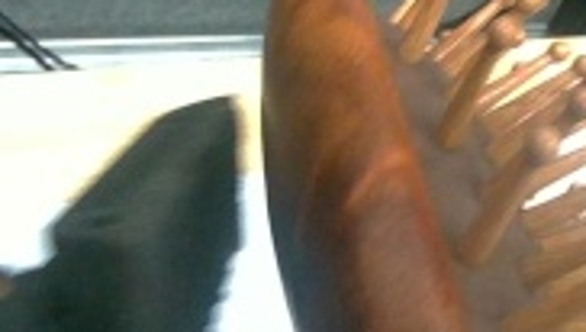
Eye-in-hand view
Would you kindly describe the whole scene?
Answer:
A brown wooden brush with round-tipped wooden pins fills much of the right side of the view, seen very close up. To its left is a dark, tapered shape that looks like part of the gripper. Both appear over a pale, brightly lit tabletop, with a grey area beyond its edge.
Estimate how far the brush at pixel (407,269) lies from the spot at (91,24) in the physical scene.
Answer:
Around 1319 millimeters, point to point.
distance camera the brush at pixel (407,269)
Answer:
Depth: 55 millimeters.
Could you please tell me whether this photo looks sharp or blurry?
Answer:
The photo looks blurry, with soft edges throughout.
Estimate how far from the lens the spot at (107,46) is.
Answer:
The depth is 1268 millimeters.
Estimate the distance between the camera and the spot at (24,33).
Answer:
About 1246 millimeters from the camera.
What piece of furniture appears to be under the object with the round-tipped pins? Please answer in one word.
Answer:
Table
